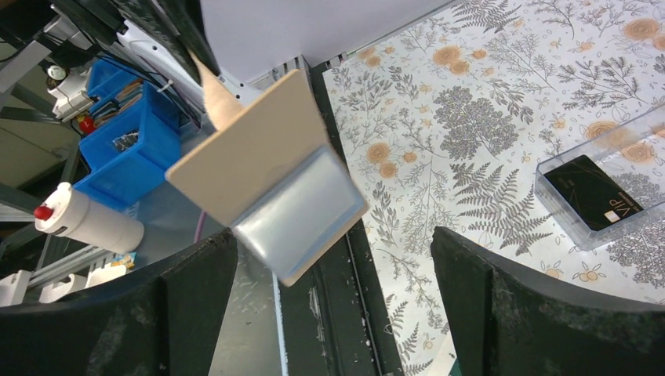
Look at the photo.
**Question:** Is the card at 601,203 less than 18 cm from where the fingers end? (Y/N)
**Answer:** N

